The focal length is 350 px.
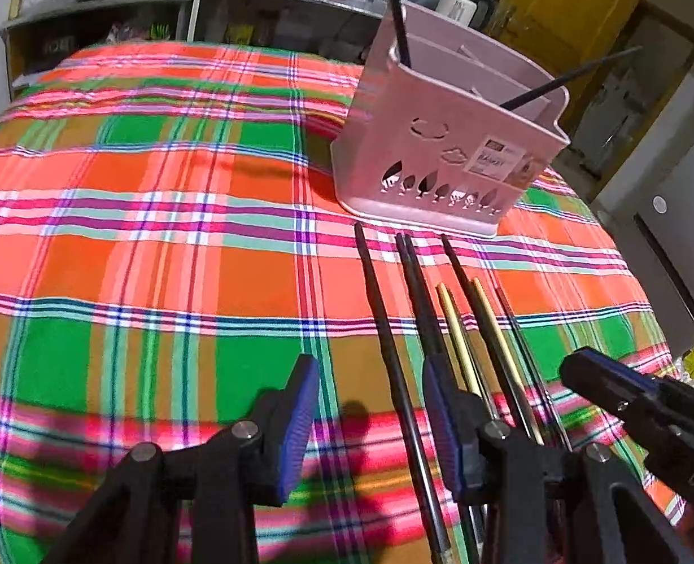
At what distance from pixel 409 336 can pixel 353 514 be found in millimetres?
101

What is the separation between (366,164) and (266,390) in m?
0.15

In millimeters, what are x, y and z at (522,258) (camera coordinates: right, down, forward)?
(149, -19, 270)

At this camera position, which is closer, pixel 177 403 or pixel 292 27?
pixel 177 403

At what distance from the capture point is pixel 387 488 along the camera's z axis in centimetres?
13.8

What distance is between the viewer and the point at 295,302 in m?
0.18

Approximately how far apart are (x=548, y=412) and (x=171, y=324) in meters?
0.22

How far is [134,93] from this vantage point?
25.0 centimetres

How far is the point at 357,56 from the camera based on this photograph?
1.32m

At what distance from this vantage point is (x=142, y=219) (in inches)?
6.98

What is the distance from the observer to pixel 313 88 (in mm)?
353

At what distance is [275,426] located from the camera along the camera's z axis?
3.30 inches

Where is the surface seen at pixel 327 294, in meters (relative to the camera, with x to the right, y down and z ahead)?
(-0.011, 0.007, 0.191)

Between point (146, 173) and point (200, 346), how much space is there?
13.0 centimetres

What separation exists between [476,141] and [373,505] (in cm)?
21.4

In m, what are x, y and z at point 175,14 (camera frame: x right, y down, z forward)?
(-0.571, -0.845, 0.764)

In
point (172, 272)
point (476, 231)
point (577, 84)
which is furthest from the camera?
point (577, 84)

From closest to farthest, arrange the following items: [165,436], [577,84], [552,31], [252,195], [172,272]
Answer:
[165,436], [172,272], [252,195], [552,31], [577,84]

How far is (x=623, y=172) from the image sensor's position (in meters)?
2.11

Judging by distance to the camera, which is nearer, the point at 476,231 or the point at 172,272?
the point at 172,272

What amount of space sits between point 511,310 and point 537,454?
0.18m

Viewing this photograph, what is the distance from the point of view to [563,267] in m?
0.29
